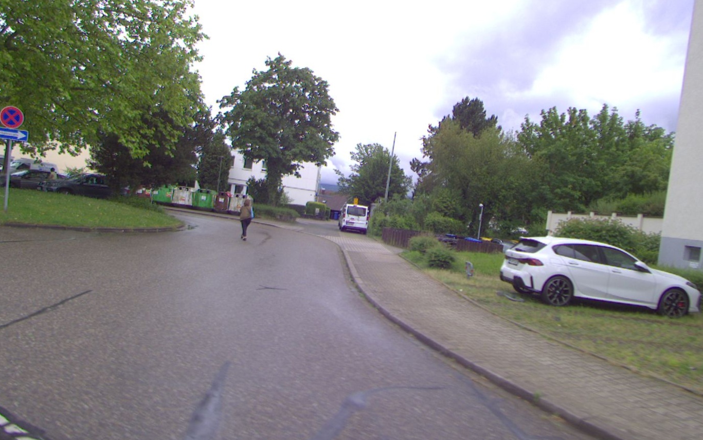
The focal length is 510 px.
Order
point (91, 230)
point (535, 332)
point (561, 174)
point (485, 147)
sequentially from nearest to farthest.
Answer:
point (535, 332) < point (91, 230) < point (485, 147) < point (561, 174)

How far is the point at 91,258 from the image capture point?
1040 cm

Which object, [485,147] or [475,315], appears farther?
[485,147]

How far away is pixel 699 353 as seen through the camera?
7.76m

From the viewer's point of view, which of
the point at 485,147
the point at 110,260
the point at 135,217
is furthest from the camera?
the point at 485,147

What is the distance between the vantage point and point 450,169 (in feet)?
127

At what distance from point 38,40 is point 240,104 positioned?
23.2 meters

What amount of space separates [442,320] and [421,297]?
7.08 feet

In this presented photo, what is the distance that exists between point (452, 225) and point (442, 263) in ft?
74.4

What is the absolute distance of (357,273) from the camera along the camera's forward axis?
13.4 metres

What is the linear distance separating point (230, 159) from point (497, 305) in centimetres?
5103

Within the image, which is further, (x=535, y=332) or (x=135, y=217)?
(x=135, y=217)

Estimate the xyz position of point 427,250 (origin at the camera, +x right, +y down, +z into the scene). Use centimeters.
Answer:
(261, 100, 1737)

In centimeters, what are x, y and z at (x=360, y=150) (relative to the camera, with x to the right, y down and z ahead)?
(136, -1034, 7841)

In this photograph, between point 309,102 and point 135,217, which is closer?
point 135,217

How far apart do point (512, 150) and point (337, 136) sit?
14.5 m

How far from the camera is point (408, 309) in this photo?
8.98 metres

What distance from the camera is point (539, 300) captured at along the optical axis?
11.8 meters

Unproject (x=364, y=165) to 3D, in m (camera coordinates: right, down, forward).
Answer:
(1.93, -7.54, 73.66)

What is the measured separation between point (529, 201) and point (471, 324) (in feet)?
119

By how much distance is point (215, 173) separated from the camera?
56.3m

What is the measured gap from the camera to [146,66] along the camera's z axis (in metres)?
20.5

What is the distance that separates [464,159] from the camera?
139 ft
